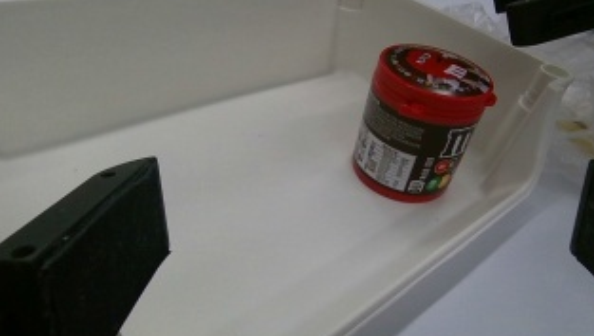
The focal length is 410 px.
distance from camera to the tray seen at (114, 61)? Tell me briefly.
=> Maybe 251 millimetres.
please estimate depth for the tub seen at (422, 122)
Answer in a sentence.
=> It's about 209 millimetres away.
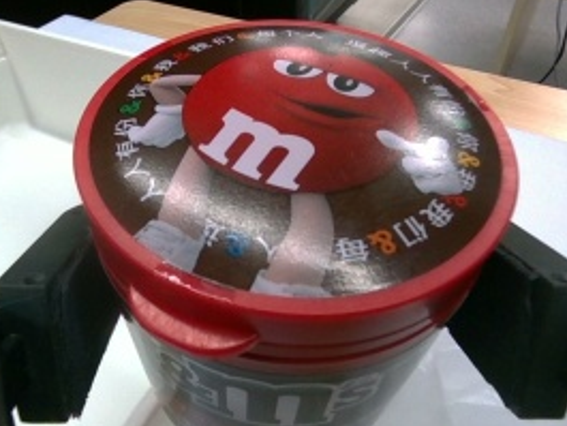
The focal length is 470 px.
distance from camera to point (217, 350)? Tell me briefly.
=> Maybe 58 millimetres.
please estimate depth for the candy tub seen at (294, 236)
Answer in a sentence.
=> It's about 61 millimetres away.
